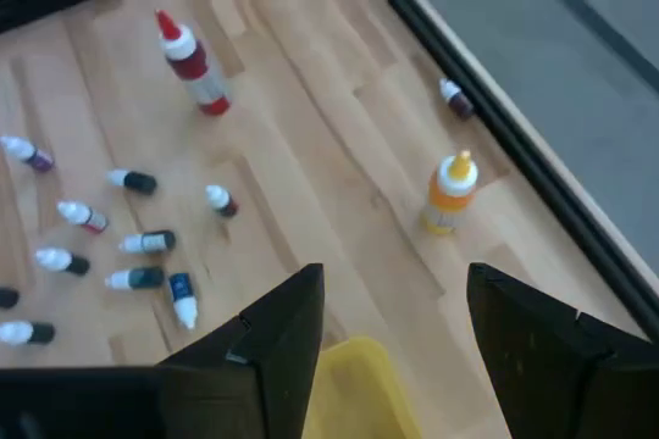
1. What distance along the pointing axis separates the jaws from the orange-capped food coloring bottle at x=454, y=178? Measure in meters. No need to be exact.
Around 0.18 meters
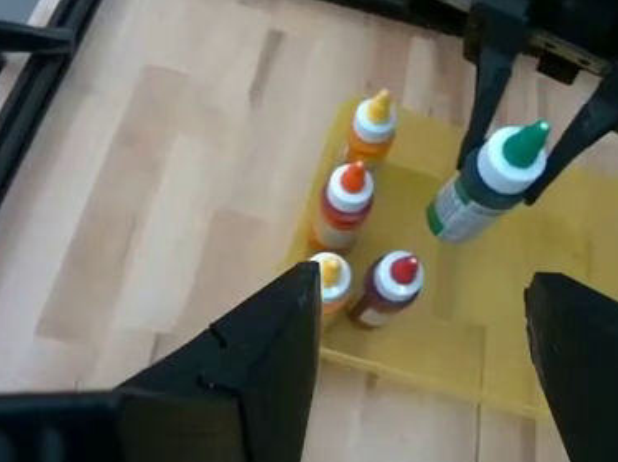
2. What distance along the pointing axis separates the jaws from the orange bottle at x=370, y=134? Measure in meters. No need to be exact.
Around 0.25 meters
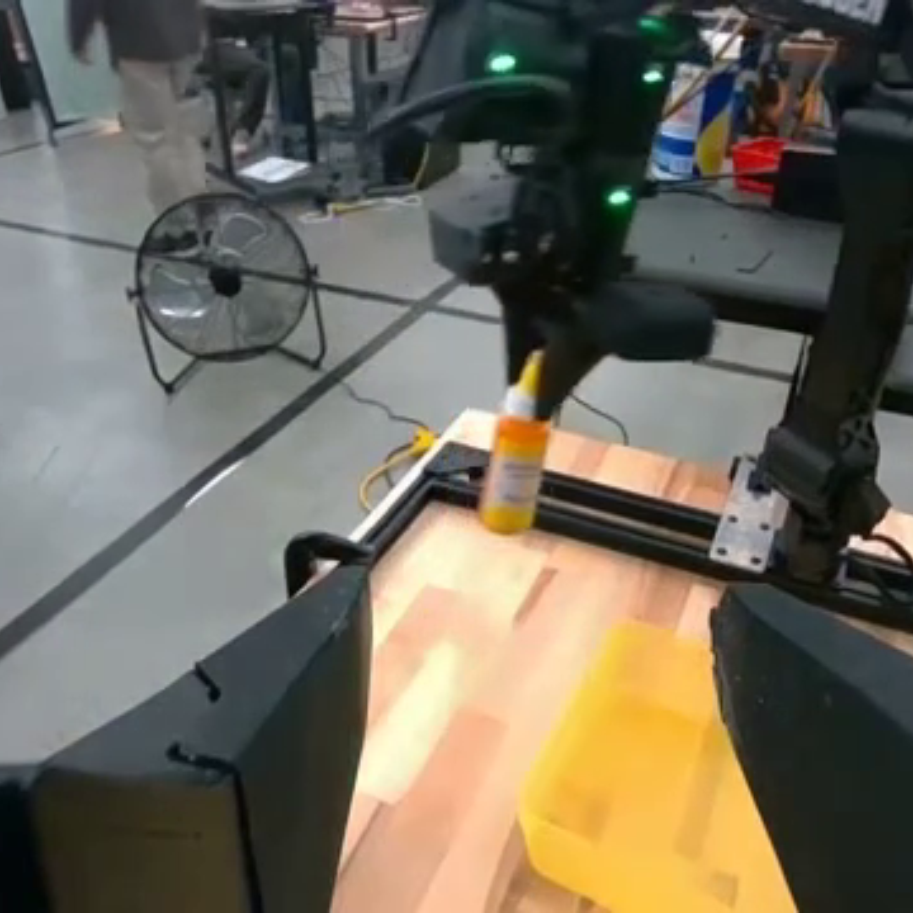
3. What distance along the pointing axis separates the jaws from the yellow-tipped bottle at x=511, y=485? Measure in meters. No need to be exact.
Around 0.37 meters
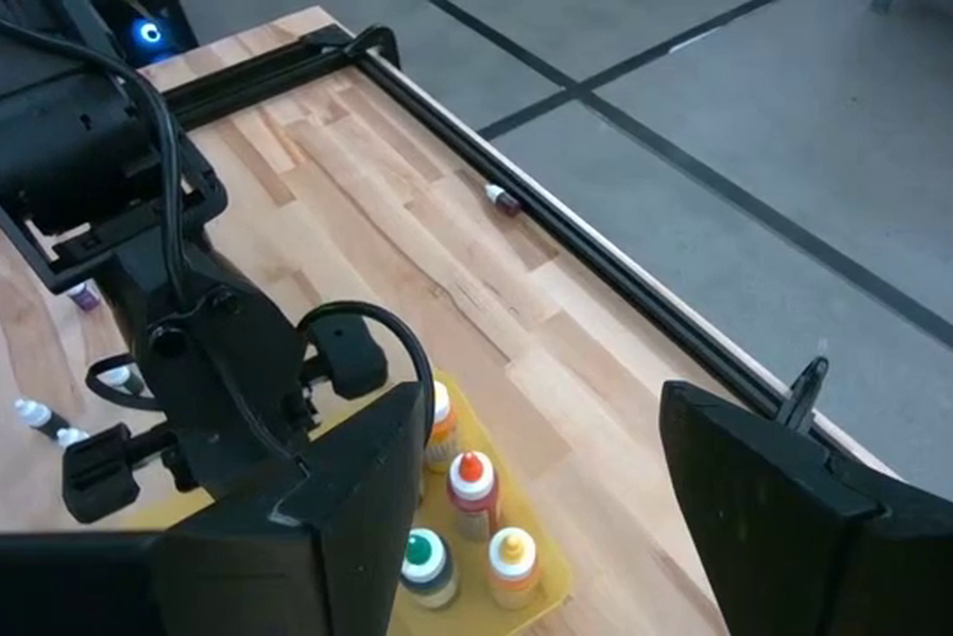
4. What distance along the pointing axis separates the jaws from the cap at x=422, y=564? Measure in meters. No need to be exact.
Around 0.16 meters
